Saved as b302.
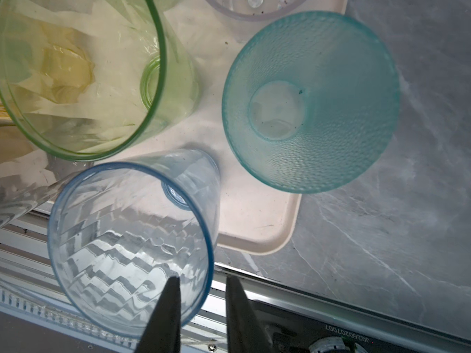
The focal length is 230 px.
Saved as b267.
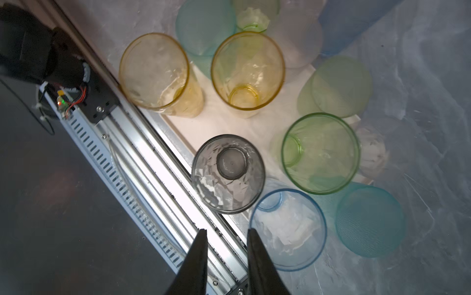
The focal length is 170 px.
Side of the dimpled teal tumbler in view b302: right.
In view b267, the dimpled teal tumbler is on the right.
